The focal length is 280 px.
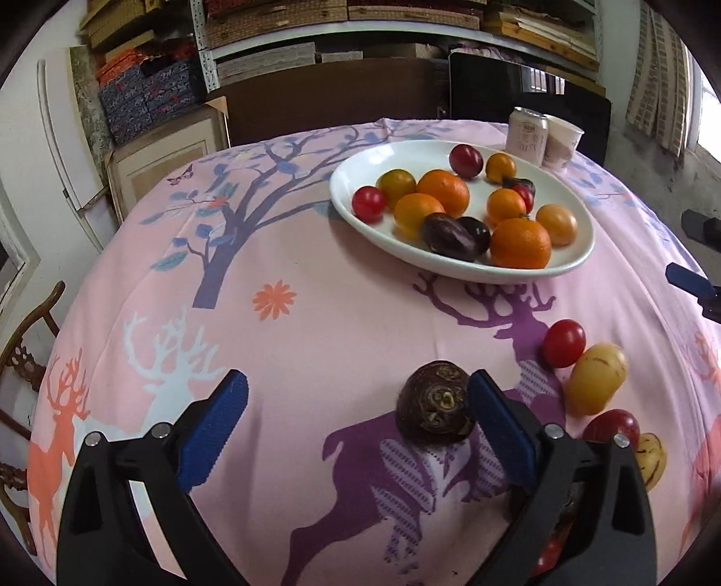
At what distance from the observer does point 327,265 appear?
20.9 centimetres

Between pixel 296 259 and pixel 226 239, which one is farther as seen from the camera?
pixel 226 239

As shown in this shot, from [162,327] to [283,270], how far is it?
0.363 feet

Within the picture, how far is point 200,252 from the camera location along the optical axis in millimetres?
240

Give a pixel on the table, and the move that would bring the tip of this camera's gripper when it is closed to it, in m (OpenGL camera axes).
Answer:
(316, 280), offset (-0.029, 0.047, -0.069)

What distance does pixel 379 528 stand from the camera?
0.096 meters

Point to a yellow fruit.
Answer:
(597, 383)

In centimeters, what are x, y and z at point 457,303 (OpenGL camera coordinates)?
(6.8, -0.4, -17.8)

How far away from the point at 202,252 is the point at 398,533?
27.3 centimetres

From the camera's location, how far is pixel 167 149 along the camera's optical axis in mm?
811

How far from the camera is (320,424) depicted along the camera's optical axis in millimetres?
134

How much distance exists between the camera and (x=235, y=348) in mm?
168

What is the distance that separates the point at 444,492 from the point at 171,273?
0.275 m

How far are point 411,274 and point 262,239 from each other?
0.450 feet

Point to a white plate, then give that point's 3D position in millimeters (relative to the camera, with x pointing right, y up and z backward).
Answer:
(584, 234), at (199, 55, -177)

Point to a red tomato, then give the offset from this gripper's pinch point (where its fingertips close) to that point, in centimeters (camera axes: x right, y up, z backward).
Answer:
[563, 343], offset (11.9, 0.9, 0.5)

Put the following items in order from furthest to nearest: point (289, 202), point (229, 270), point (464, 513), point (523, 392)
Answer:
1. point (289, 202)
2. point (229, 270)
3. point (523, 392)
4. point (464, 513)

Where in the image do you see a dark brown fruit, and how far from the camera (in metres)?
(435,413), 0.112 metres

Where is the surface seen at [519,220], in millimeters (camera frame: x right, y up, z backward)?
(110, 52, -159)

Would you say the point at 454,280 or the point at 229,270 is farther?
the point at 229,270

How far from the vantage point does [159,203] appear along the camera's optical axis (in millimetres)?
338

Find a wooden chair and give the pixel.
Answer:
(23,361)

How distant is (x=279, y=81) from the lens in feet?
2.558
